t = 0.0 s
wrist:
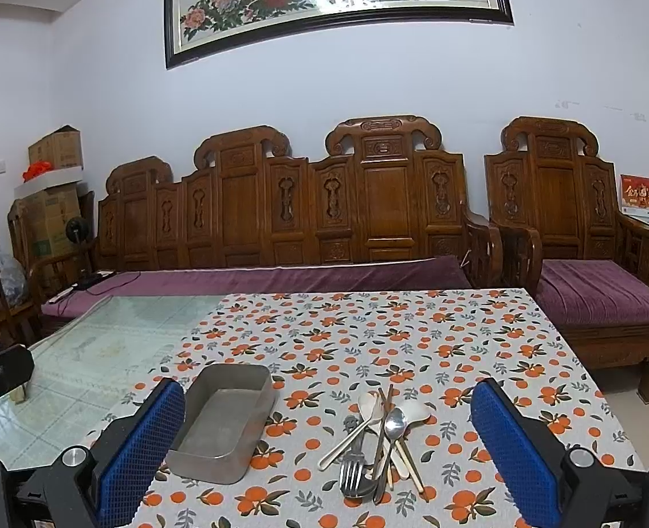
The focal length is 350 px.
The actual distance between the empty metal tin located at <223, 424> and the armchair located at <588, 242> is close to one hundred sixty-four centimetres.
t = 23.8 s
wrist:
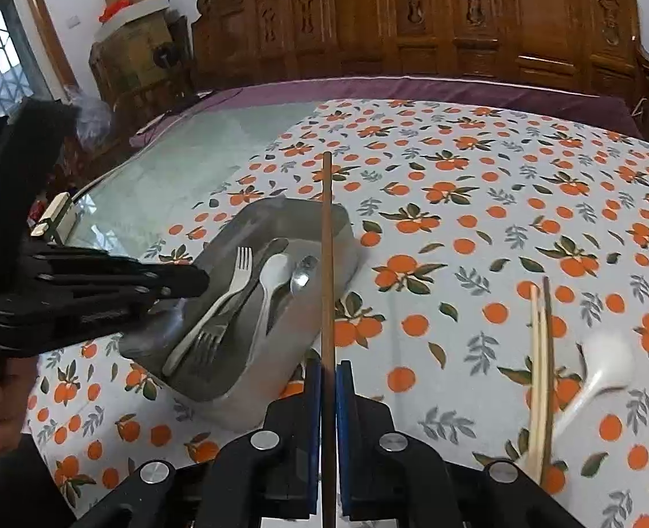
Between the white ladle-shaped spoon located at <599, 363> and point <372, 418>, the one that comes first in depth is point <372, 418>.
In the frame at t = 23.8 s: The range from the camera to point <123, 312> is thirteen centimetres.
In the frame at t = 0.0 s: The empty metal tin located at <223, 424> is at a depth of forty-nine centimetres.
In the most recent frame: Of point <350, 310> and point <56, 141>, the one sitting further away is point <350, 310>.
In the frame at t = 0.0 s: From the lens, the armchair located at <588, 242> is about one hundred thirty centimetres away.
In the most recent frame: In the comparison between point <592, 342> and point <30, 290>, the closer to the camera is point <30, 290>.
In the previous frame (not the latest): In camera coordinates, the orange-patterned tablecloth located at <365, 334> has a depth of seventy-two centimetres.
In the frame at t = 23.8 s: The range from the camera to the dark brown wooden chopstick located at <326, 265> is sixteen centimetres.
